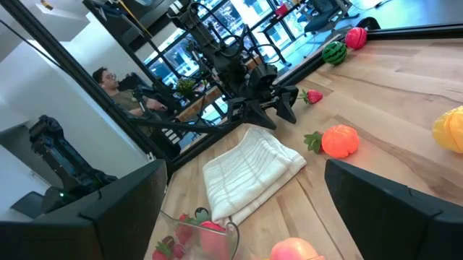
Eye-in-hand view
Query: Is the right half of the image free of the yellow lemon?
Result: no
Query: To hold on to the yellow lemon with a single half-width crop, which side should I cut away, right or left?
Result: left
